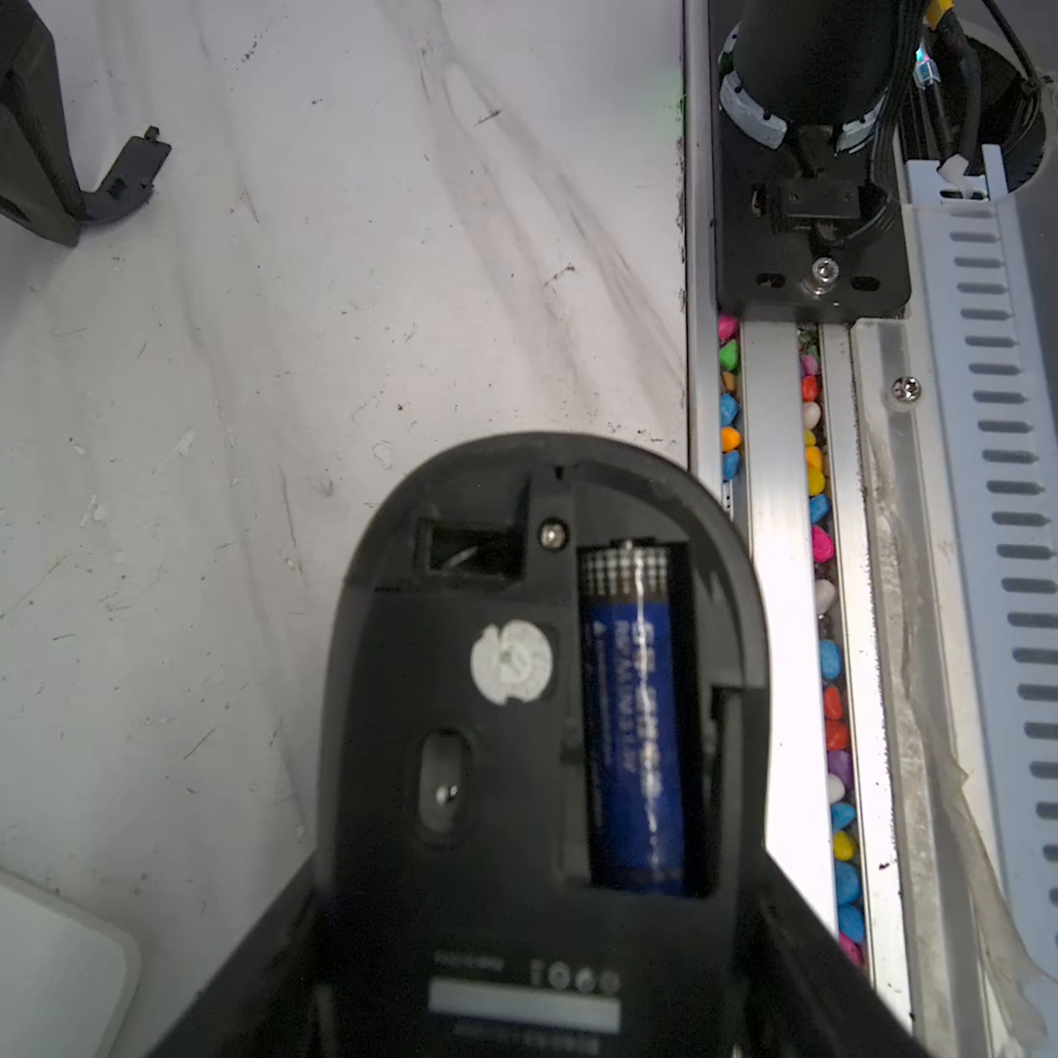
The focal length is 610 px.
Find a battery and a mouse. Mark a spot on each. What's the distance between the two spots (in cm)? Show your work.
Battery: pixel (632, 716), depth ≈ 7.8 cm
Mouse: pixel (535, 677), depth ≈ 7.7 cm
Offset in the image plane ≈ 1.3 cm
Depth offset = 7.8 − 7.7 = 0.1 cm
Distance = √(offset in the image plane² + depth offset²) = √(1.3² + 0.1²) = 1.3 cm
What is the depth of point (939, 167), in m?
0.253
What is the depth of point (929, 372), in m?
0.228
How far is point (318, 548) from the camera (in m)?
0.210
